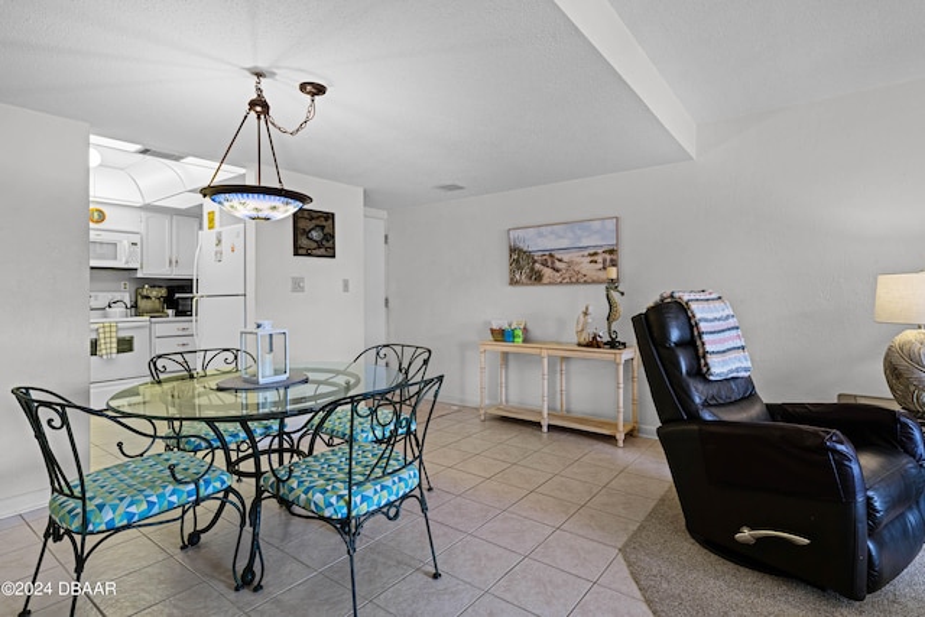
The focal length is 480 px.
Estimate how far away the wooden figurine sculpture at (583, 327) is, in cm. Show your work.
Edge pixels: (585, 305), (585, 345)
True size: about 34.0 cm
Apparent size = 345 - 305 = 40 px
Distance from the camera = focal length * true size / apparent size = 480 * 34.0 / 40 = 408.0 cm
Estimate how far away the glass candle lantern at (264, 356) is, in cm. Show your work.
Edge pixels: (264, 321), (263, 384)
True size: about 30.9 cm
Apparent size = sqrt((264 - 263)^2 + (384 - 321)^2) = 63 px
Distance from the camera = focal length * true size / apparent size = 480 * 30.9 / 63 = 235.4 cm
